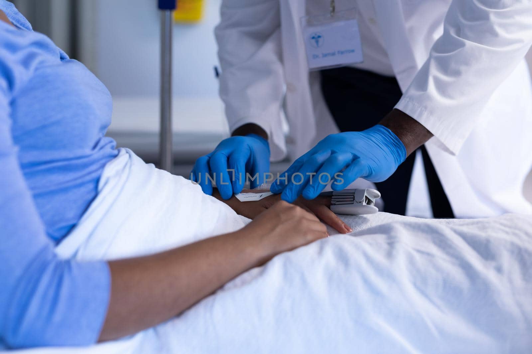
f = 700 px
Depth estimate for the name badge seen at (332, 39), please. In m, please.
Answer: 1.213 m
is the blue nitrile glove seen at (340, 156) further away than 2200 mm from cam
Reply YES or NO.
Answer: NO
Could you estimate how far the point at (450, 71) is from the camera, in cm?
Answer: 102.9 cm
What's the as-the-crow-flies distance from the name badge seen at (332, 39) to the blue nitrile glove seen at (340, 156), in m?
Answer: 0.339 m
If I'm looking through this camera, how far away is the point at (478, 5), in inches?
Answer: 40.1 in
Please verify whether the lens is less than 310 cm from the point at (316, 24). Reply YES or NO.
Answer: YES
